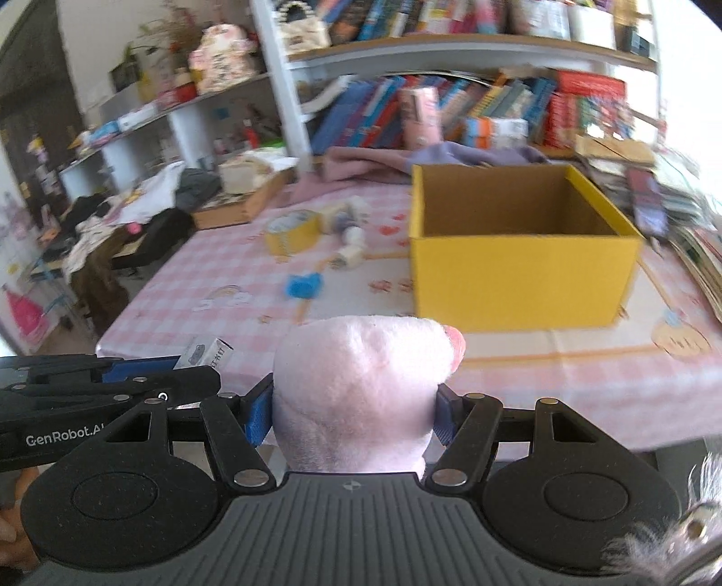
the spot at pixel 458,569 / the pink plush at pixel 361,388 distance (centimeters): 6.3
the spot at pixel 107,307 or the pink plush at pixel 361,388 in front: pink plush at pixel 361,388
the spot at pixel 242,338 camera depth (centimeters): 40.8
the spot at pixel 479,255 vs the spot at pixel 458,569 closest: spot at pixel 458,569
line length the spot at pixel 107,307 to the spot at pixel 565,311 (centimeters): 99.5
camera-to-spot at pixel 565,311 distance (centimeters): 30.1
